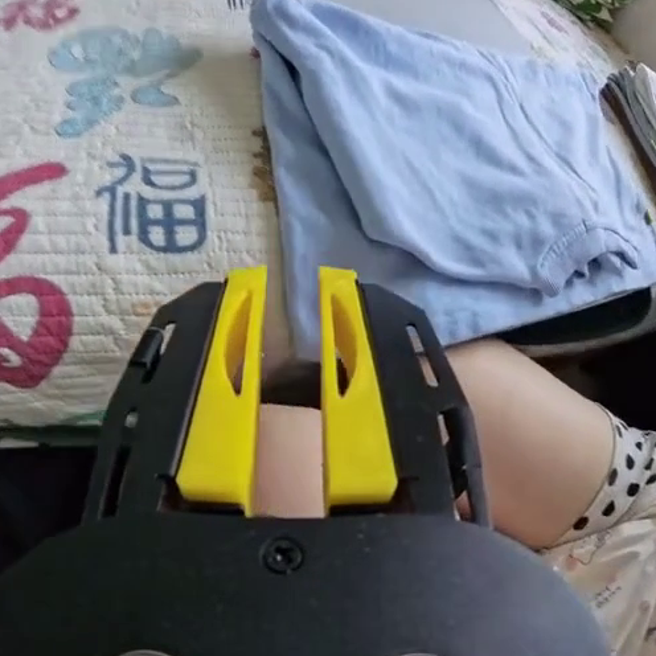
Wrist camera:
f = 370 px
- Work out how far the spot at 8,324 is from the camera's viewpoint. In centimetres, please. Tell me briefly.
- Close to 23.8 cm.
- What distance is there between the spot at 560,422 and the spot at 548,542? In centimetres, please. Tell me briefly.
- 16.3 cm or so.
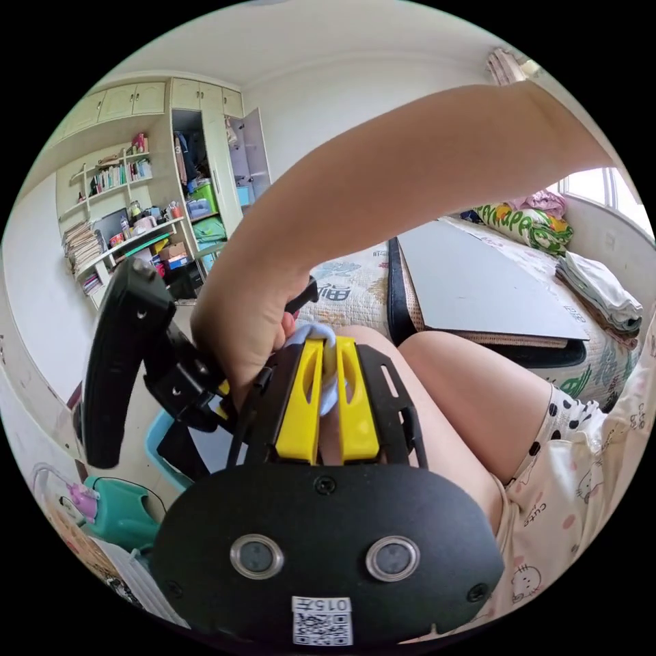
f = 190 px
- Work out how far the spot at 469,221 is from the camera's viewpoint. In centimetres, please. Tell me briefly.
- Close to 185.2 cm.
- What distance is there between the spot at 227,201 and the spot at 357,375? In centimetres, please. Tell me briefly.
- 347.4 cm or so.
